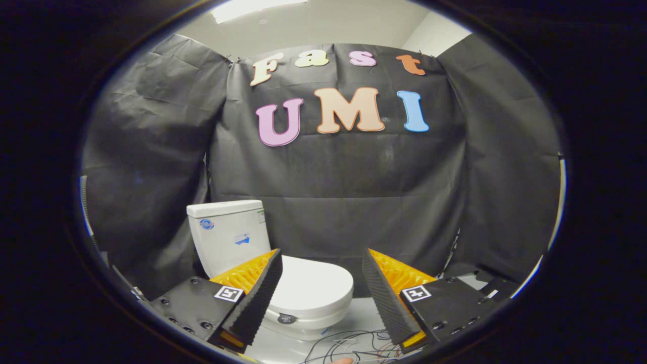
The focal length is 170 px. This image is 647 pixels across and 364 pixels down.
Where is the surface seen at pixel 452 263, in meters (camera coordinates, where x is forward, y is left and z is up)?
(0.723, -0.805, -0.552)

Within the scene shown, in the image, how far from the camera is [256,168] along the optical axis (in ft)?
2.835

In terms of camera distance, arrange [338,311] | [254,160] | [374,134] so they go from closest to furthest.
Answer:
[338,311] → [374,134] → [254,160]

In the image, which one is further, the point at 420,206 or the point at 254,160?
the point at 254,160

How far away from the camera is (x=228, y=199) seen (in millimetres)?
880

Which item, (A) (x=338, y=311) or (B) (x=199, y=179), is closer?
(A) (x=338, y=311)

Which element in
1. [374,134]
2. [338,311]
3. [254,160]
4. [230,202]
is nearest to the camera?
[338,311]

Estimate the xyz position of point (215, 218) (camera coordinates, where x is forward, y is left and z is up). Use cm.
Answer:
(49.3, 40.6, -12.3)

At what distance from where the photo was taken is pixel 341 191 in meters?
0.806

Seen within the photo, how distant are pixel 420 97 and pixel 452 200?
695 mm

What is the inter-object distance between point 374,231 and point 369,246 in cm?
9.8

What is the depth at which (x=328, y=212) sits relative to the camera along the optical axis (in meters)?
0.819

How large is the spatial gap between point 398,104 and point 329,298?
39.47 inches

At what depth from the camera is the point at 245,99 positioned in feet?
2.742

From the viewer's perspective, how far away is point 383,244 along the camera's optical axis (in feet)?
2.609

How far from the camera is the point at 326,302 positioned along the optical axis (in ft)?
1.145

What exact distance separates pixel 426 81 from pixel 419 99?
8.56 inches

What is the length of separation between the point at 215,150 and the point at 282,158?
0.489m

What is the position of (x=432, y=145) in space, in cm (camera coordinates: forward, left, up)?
(72.7, -56.4, 26.2)

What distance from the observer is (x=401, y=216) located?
2.557 feet

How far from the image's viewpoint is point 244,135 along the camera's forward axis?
861 mm

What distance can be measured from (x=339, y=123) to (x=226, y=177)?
75.0 centimetres

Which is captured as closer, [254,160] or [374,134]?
[374,134]
